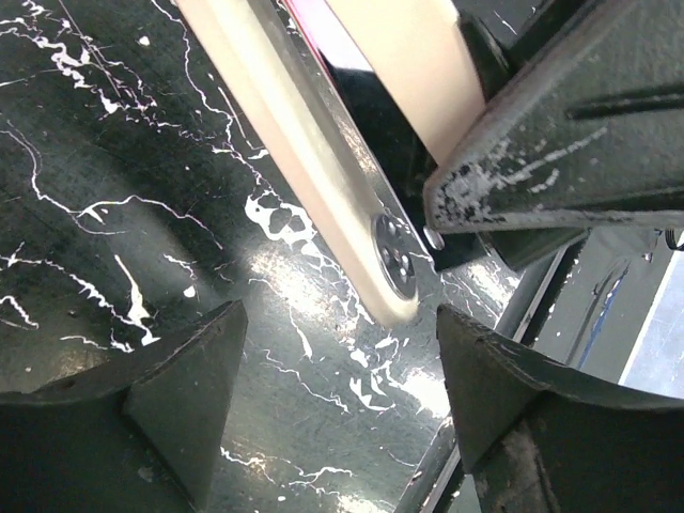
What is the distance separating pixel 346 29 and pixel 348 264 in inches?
2.21

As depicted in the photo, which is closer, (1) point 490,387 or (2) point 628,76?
(2) point 628,76

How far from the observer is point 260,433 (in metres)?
0.235

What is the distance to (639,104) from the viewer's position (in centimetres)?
7.7

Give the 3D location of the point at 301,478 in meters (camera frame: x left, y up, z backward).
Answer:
(0.025, -0.130, -0.248)

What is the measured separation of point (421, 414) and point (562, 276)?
0.572ft

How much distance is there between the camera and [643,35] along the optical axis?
0.235 feet

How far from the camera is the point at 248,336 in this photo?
0.757ft

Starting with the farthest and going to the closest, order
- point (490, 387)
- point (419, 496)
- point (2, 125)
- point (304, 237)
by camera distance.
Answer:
point (419, 496) → point (304, 237) → point (2, 125) → point (490, 387)

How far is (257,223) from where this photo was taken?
0.231m

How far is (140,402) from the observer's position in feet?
0.247

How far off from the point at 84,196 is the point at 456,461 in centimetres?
29.5

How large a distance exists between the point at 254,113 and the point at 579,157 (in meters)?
0.071

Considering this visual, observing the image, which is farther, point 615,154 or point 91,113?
point 91,113

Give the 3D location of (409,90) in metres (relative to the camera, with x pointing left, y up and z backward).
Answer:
(-0.015, 0.038, -0.094)

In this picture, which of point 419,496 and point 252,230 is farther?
point 419,496

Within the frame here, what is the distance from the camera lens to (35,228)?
18.5 cm

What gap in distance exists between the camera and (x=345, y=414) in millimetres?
260

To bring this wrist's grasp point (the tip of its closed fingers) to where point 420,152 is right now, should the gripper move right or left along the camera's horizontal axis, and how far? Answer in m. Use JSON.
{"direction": "right", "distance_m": 0.022}

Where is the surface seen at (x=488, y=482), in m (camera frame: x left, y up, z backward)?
(-0.034, -0.053, -0.098)

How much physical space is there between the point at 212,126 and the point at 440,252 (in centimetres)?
15.2

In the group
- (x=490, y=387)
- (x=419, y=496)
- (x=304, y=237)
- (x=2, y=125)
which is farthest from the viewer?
(x=419, y=496)

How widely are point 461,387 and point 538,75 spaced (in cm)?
8.3

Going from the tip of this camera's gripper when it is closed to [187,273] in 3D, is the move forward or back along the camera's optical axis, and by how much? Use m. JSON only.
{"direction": "forward", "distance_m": 0.066}

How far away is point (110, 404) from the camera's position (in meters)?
0.066

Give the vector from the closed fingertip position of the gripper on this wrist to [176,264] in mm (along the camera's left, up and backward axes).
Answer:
(83, 17, -64)

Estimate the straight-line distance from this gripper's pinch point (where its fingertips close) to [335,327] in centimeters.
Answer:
10.8
